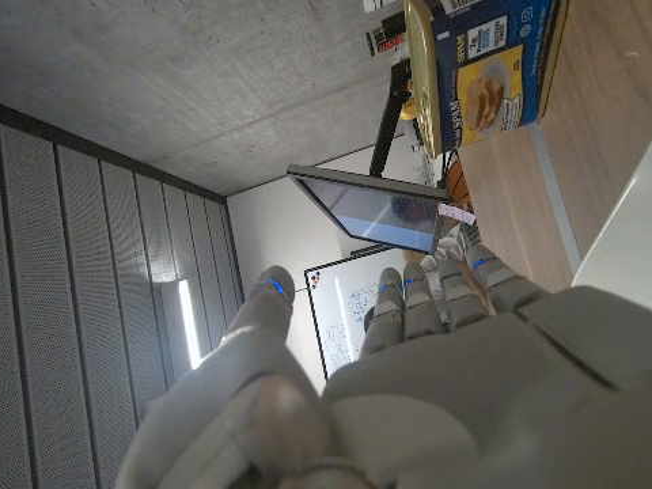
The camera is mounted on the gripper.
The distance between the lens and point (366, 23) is 52.2 inches.
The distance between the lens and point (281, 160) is 90.4 inches.
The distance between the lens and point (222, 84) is 58.2 inches.
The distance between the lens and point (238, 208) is 101.8 inches.
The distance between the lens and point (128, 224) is 67.7 inches.
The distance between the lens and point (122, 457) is 53.4 inches.
